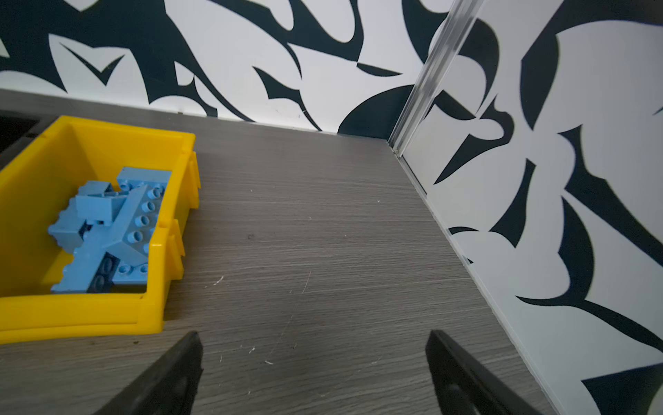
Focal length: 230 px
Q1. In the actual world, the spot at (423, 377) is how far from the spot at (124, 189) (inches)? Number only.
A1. 14.2

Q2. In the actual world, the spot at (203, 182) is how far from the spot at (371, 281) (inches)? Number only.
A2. 10.1

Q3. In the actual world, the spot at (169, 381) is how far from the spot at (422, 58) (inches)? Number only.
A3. 23.4

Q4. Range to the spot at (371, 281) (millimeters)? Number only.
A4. 287

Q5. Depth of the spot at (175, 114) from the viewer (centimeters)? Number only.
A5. 41.9

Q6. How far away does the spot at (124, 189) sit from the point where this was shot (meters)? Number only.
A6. 0.253

